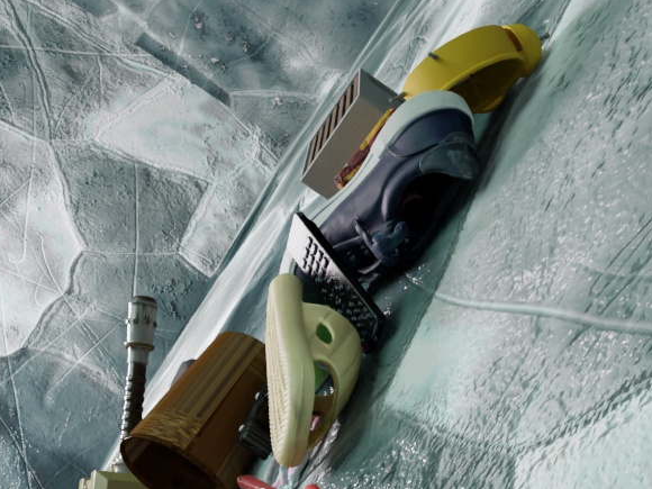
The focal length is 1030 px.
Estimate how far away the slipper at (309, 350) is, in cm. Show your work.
Edges: (286, 273), (297, 467)
Real size parallel to the image plane: about 17.1 cm
Apparent size = sqrt((297 - 286)^2 + (467 - 273)^2) = 194 px
Distance from the camera = focal length * real size / apparent size = 1030 * 17.1 / 194 = 90.8 cm
